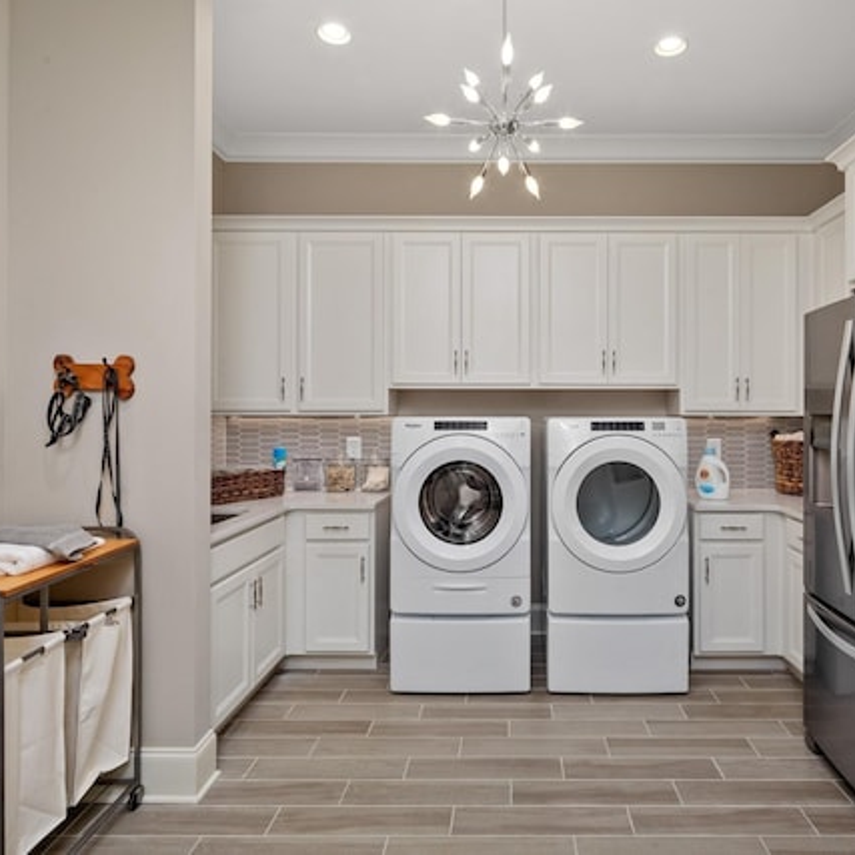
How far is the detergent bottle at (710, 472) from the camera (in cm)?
363.3
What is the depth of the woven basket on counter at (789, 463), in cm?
379.7
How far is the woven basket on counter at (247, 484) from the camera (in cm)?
362.3
